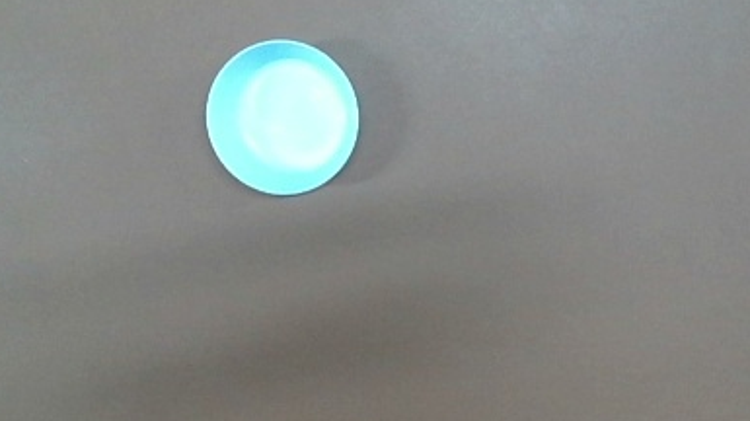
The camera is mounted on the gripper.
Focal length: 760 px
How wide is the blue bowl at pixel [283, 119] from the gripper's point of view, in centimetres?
12.1 centimeters
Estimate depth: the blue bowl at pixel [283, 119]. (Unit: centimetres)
60.9 centimeters
